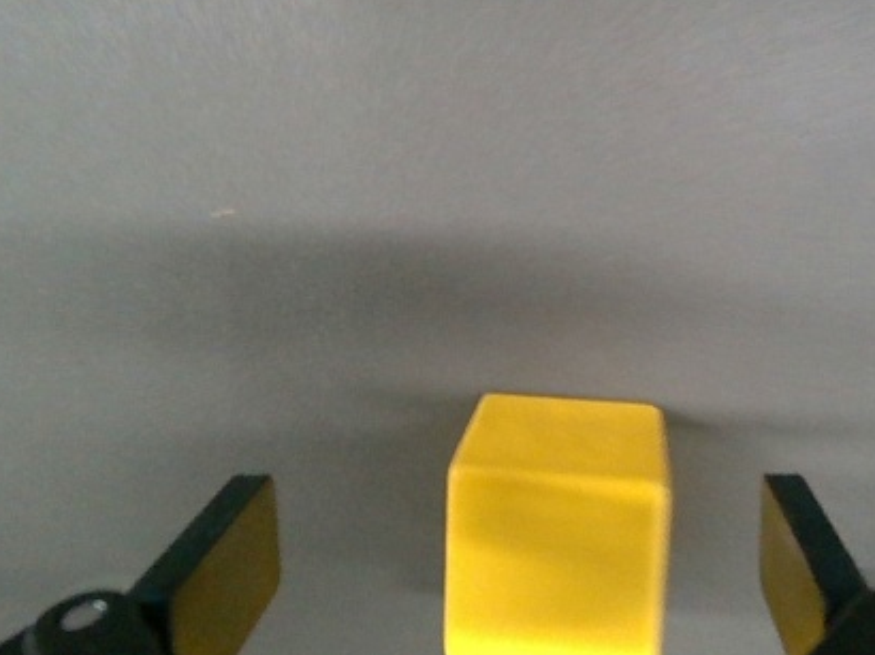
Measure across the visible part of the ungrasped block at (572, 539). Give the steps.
Physical span ≈ 4.7 cm
Opposite edges: (447, 532), (667, 545)
Span in pixels = √((667 − 447)² + (545 − 532)²) = 220 px
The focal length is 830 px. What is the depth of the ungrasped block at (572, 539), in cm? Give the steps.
Depth = focal length × physical span ÷ span in pixels = 830 × 4.7 ÷ 220 = 17.7 cm
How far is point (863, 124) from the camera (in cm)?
21.0
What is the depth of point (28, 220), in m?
0.22
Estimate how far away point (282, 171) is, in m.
0.22
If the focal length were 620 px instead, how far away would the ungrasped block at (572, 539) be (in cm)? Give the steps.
Depth = focal length × physical span ÷ span in pixels = 620 × 4.7 ÷ 220 = 13.2 cm
